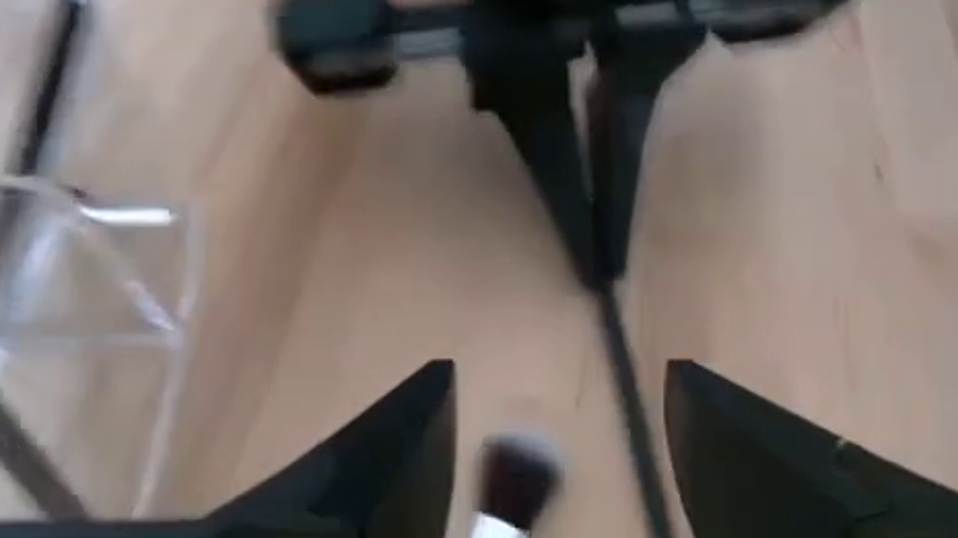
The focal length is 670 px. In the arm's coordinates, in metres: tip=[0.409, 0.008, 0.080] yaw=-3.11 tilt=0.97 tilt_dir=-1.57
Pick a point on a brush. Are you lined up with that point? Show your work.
Brush: pixel (520, 460)
Spot straight below the gripper: (533, 525)
Gap right in the picture ≈ -0.004 m
Gap up in the picture ≈ 0.015 m
Picture right, in the arm's axes = (cos(yaw), sin(yaw)) = (cos(-3.11), sin(-3.11)) = (-1.000, -0.032)
Picture up, in the arm's axes = (-sin(yaw), cos(yaw)) = (0.032, -1.000)
Move = gap right × picture right + gap up × picture up = -0.004 × (-1.000, -0.032) + 0.015 × (0.032, -1.000) = (0.004, -0.015) m
Target = tip + move = (0.409, 0.008) + (0.004, -0.015) = (0.413, -0.007) m
Distance to move = √(0.004² + (-0.015)²) = 0.016 m
Lined up (within 0.02 m)? 0.016 < 0.02, so yes
